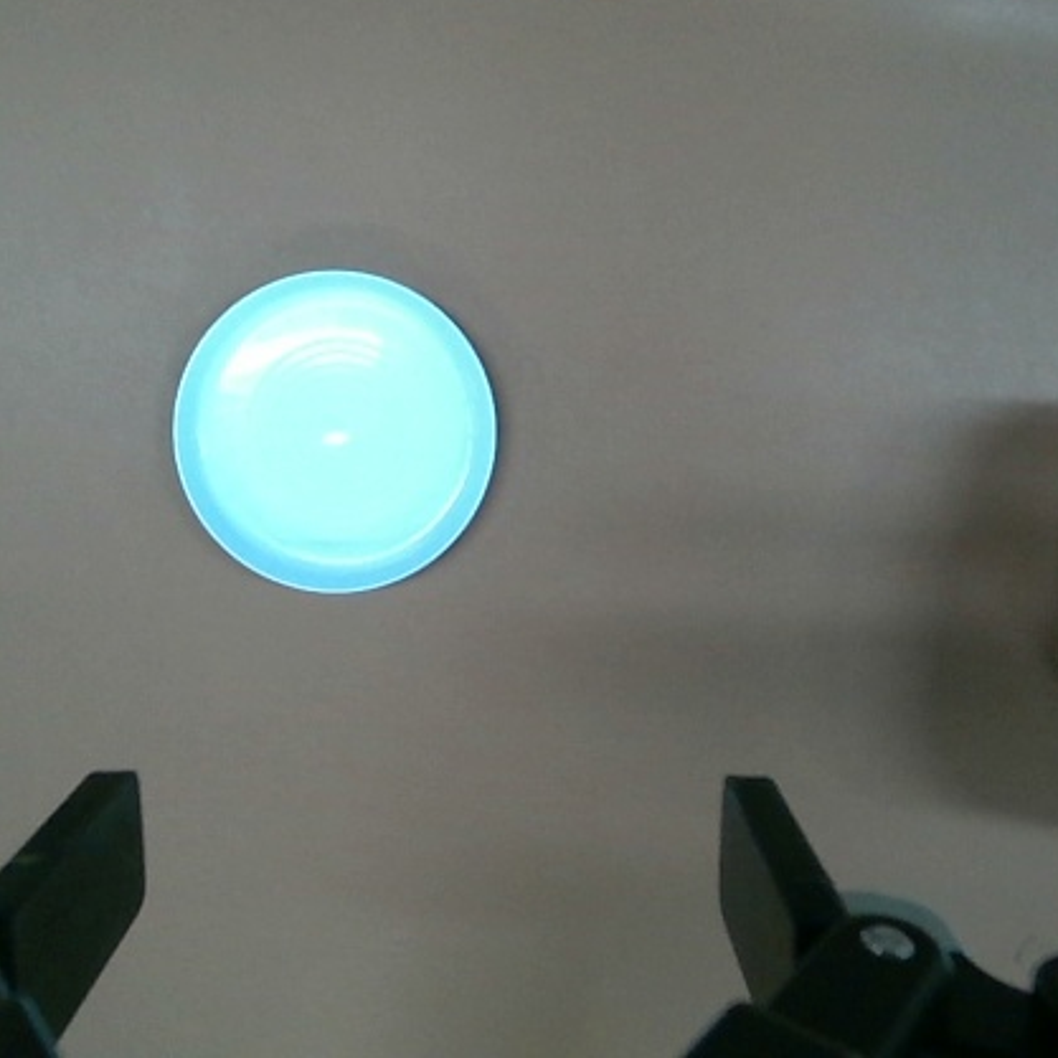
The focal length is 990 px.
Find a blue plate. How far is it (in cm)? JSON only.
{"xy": [336, 409], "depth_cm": 57.8}
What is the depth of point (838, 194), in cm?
58.3
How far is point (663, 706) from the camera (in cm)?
59.6
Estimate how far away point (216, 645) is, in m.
0.589
